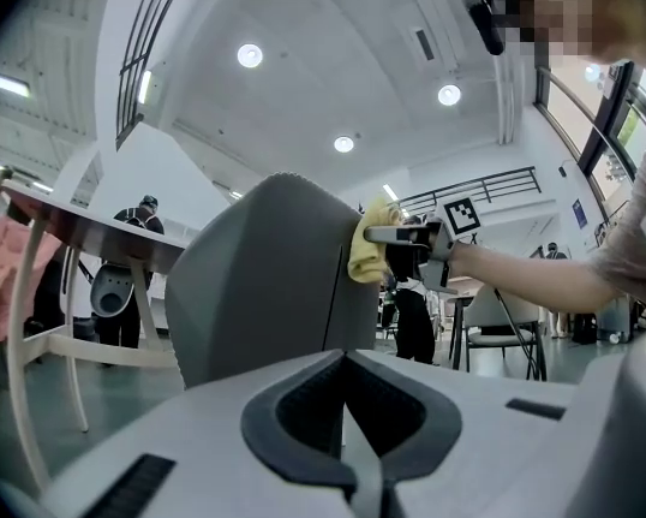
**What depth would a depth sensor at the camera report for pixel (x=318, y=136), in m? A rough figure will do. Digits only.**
5.3

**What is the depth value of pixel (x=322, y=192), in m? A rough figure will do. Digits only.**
0.3

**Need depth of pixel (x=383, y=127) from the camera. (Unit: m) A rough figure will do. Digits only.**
4.7

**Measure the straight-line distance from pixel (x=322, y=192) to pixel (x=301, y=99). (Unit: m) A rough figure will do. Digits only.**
5.9

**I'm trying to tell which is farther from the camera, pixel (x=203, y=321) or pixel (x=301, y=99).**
pixel (x=301, y=99)

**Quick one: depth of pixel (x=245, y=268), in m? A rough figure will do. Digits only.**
0.2

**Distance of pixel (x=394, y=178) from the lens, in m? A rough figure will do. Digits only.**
5.4

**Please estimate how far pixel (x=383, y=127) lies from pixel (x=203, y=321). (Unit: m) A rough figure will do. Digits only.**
6.4

